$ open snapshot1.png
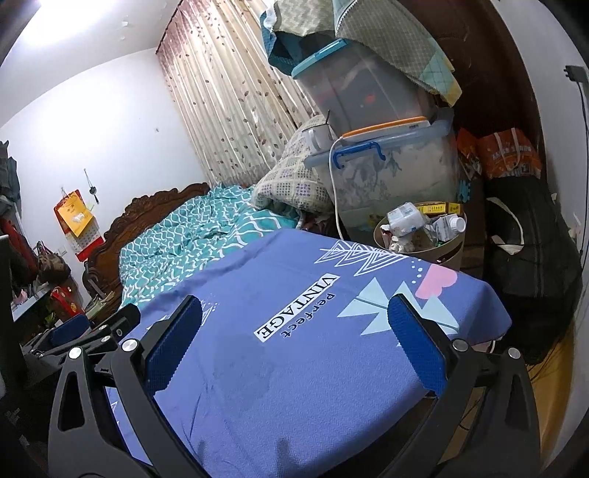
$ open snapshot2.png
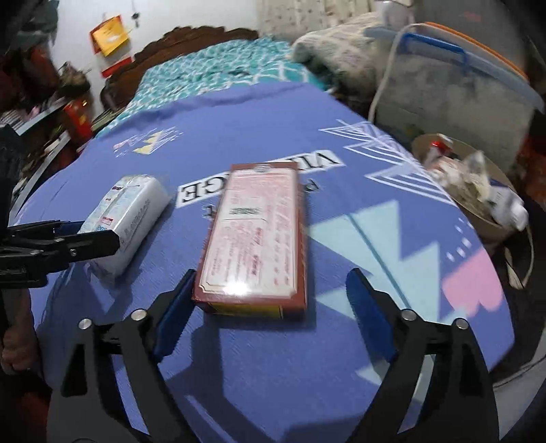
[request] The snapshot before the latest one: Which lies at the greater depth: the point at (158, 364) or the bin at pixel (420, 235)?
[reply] The bin at pixel (420, 235).
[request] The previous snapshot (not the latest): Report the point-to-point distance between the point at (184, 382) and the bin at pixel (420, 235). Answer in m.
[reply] 0.489 m.
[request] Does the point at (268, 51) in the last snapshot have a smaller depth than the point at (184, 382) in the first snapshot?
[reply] No.
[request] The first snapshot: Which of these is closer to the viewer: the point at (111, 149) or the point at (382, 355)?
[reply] The point at (382, 355).
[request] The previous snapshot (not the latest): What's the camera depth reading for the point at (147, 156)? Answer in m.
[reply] 2.017 m.
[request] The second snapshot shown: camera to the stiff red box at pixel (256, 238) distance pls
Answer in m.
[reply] 0.114 m.
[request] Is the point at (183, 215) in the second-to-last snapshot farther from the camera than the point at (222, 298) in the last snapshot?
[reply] Yes.
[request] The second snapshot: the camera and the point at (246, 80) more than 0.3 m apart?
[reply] Yes.
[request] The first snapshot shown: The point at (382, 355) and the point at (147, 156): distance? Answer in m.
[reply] 2.698 m.
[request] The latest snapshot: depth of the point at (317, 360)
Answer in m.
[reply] 0.083 m.
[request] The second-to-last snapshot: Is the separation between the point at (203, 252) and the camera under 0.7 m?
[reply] No.
